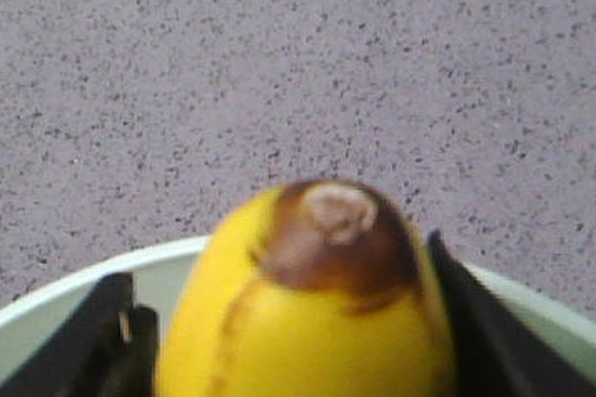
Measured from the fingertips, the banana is 3.7 centimeters away.
